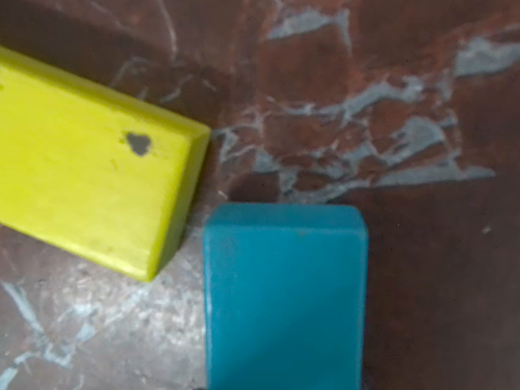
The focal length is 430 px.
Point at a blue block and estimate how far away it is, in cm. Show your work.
Location: (286, 257)
Opposite edges: (207, 373), (359, 373)
Size in pixels = 359 - 207 = 152 px
Real size ≈ 2.8 cm
Distance from the camera = focal length * real size / size in pixels = 430 * 2.8 / 152 = 7.9 cm
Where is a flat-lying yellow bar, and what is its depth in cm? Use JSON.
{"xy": [18, 140], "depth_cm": 8.0}
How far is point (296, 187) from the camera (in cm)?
8.9
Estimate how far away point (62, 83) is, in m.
0.079
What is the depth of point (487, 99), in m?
0.081
